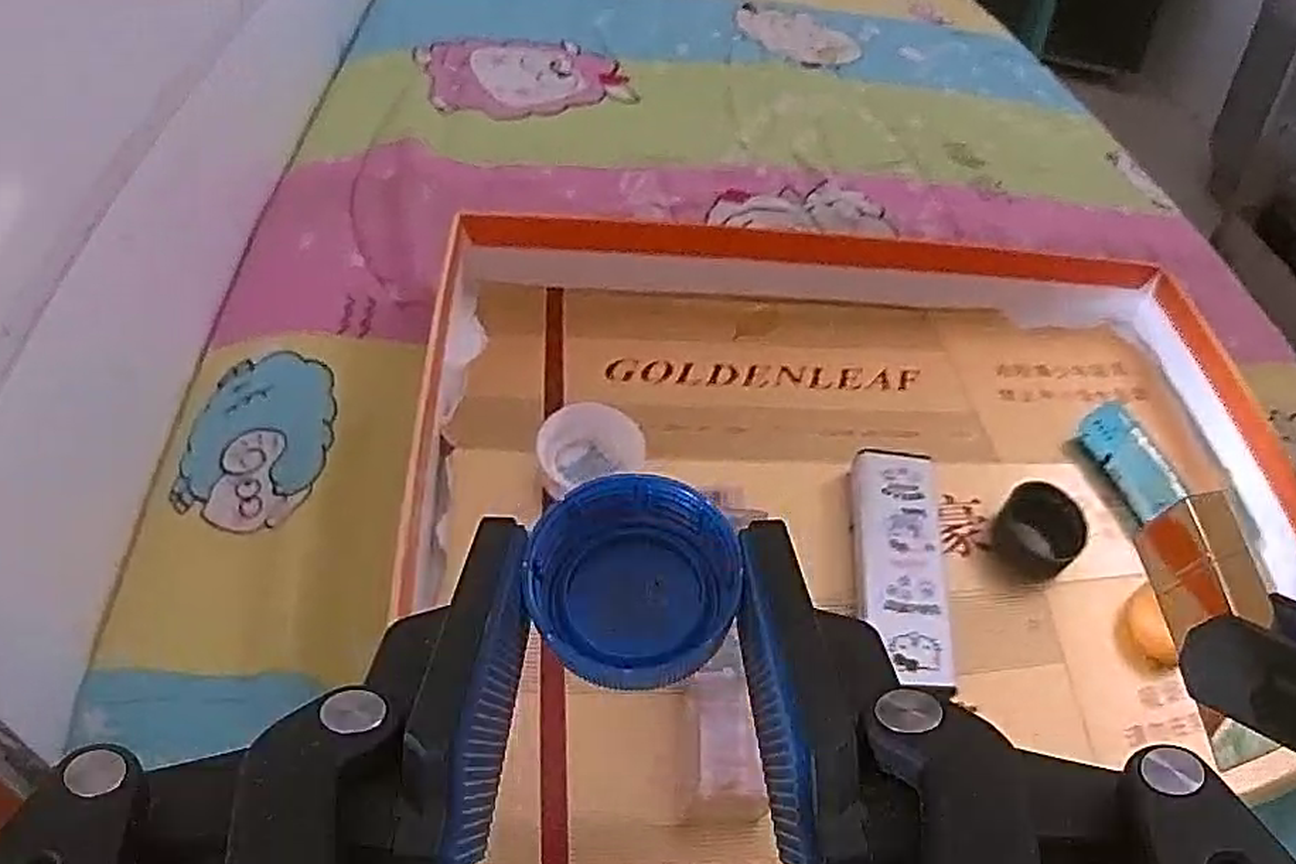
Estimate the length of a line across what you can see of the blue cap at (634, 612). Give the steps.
Real span ≈ 3.1 cm
Endpoints: (634, 474), (634, 689)
Span in pixels = 689 - 474 = 215 px
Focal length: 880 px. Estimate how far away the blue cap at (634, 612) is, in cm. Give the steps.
Distance = focal length * real span / span in pixels = 880 * 3.1 / 215 = 12.7 cm
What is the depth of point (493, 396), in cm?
27.8
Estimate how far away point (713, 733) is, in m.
0.184
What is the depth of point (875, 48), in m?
0.575
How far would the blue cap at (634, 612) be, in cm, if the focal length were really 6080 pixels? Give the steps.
Distance = focal length * real span / span in pixels = 6080 * 3.1 / 215 = 87.7 cm
